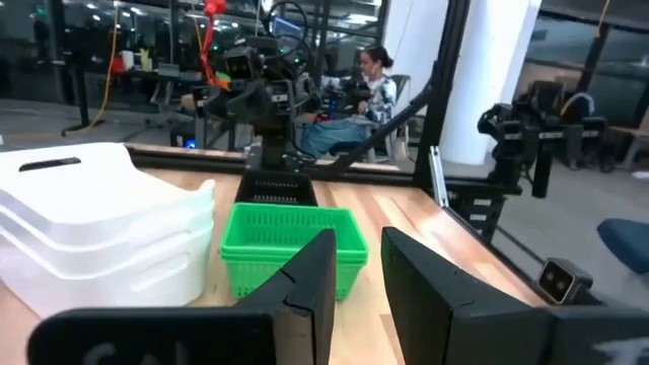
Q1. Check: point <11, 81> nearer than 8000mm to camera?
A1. yes

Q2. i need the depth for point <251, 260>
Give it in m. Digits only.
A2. 0.327

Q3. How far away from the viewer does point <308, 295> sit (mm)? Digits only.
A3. 63

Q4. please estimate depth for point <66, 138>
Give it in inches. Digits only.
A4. 132.9

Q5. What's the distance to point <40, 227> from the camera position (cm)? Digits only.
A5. 23.9

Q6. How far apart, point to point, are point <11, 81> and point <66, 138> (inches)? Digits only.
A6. 62.7

